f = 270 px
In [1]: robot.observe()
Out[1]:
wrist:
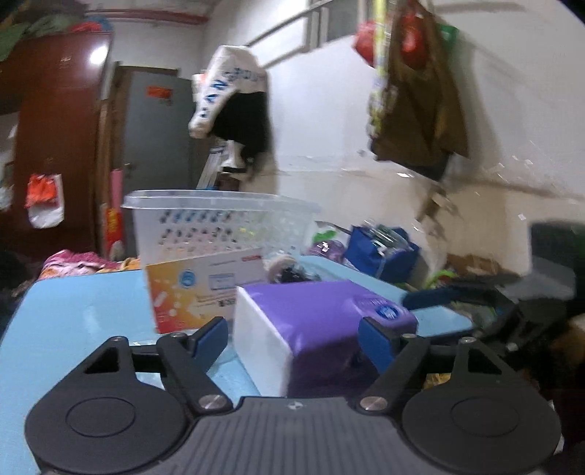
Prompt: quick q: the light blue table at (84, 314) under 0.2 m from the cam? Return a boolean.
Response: False

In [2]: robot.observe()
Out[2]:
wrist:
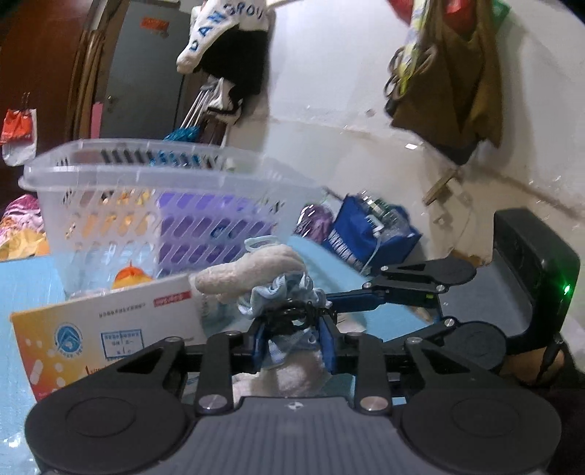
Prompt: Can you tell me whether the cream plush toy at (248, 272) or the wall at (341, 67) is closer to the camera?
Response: The cream plush toy.

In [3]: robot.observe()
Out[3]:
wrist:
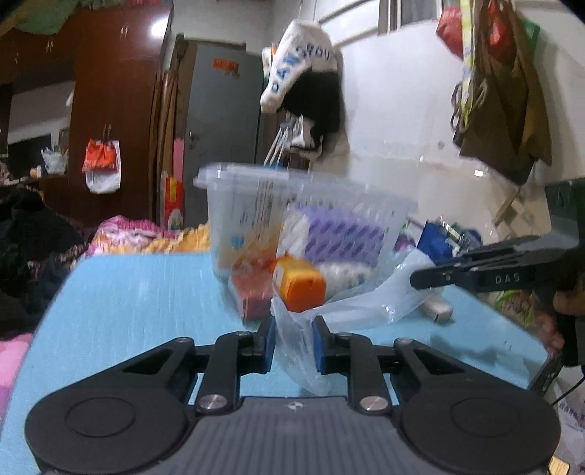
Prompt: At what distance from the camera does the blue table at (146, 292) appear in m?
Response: 0.270 m.

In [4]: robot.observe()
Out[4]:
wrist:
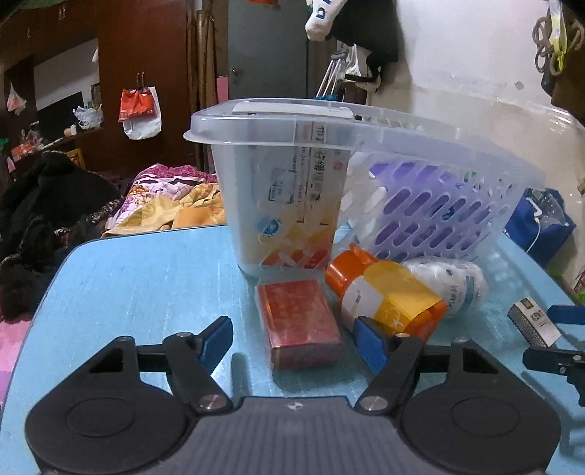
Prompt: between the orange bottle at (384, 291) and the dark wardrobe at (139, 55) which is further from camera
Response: The dark wardrobe.

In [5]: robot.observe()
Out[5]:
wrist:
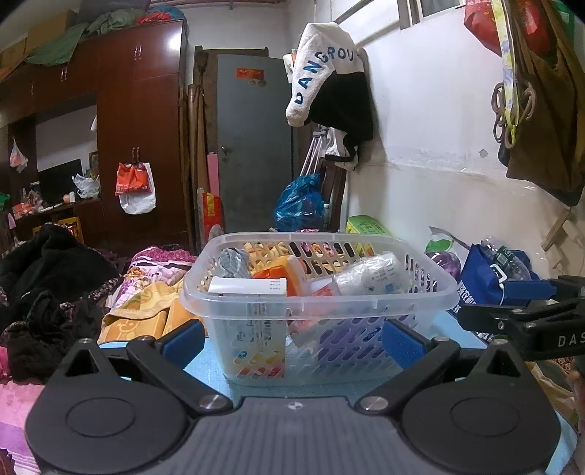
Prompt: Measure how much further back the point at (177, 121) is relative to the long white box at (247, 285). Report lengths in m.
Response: 1.677 m.

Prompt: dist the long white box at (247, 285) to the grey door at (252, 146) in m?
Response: 2.514 m.

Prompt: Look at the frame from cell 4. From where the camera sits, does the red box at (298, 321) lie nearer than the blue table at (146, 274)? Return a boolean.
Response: True

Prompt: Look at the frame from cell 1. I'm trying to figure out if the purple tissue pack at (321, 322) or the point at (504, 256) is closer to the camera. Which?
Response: The purple tissue pack at (321, 322).

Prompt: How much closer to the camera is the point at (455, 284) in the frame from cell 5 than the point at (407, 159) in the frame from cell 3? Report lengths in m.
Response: 0.760 m.

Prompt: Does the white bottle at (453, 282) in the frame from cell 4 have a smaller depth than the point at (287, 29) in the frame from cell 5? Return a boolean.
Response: True

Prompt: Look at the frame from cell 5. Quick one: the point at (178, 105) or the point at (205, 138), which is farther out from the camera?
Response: The point at (205, 138).

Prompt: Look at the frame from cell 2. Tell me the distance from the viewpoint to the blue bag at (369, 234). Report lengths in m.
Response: 0.731 m.

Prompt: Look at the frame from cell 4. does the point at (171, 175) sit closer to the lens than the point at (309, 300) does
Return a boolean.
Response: False

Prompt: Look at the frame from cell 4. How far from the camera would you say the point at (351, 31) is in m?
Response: 0.856 m.

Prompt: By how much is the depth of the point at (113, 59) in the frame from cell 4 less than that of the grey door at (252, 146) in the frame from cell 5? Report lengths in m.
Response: 1.116 m.

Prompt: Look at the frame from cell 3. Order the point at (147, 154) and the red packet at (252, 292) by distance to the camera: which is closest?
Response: The red packet at (252, 292).

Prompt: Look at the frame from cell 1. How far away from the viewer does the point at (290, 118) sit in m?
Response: 1.320 m.

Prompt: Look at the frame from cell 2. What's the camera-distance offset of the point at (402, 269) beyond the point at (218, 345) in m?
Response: 0.132 m.

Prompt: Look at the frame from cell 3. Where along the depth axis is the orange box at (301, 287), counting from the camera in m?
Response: 0.262 m.

